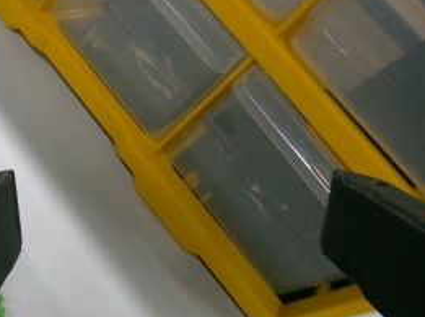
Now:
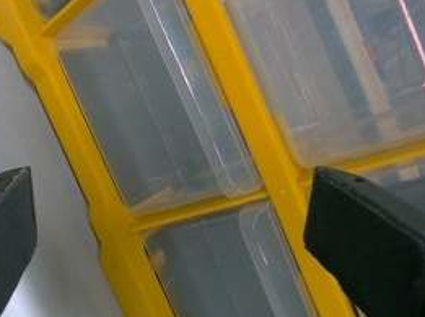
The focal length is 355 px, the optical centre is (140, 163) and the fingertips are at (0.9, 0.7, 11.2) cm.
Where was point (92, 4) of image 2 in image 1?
out of view
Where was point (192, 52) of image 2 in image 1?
out of view
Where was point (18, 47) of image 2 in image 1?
[24, 27]
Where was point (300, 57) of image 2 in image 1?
out of view
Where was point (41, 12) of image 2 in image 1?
out of view
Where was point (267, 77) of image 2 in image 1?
out of view
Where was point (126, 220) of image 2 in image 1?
[149, 144]
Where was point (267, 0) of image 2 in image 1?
out of view
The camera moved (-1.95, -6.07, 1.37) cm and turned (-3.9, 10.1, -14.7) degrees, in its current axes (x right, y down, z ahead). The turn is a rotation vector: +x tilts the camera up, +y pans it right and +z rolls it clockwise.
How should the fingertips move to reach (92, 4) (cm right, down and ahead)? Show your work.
Same point in image 1: out of view, so can't triangulate
Estimated depth ≈ 17.5 cm
Right of the camera = (x − centre x) × depth ÷ focal length = (92 − 140) × 17.5 ÷ 355 = -2.4 cm
Down from the camera = (y − centre y) × depth ÷ focal length = (4 − 163) × 17.5 ÷ 355 = -7.8 cm
From the fingertips = (right, down, depth) − fingertips = (-2.4, -7.8, 17.5) − (0.9, 0.7, 11.2) = (-3.3, -8.5, 6.3) cm
Between the fingers? no
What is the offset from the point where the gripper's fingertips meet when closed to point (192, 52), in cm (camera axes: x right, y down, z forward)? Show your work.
Same point in image 1: out of view, so can't triangulate
Estimated depth ≈ 14.9 cm
Right of the camera = (x − centre x) × depth ÷ focal length = (192 − 140) × 14.9 ÷ 355 = 2.2 cm
Down from the camera = (y − centre y) × depth ÷ focal length = (52 − 163) × 14.9 ÷ 355 = -4.7 cm
From the fingertips = (right, down, depth) − fingertips = (2.2, -4.7, 14.9) − (0.9, 0.7, 11.2) = (1.3, -5.4, 3.7) cm
Between the fingers? no
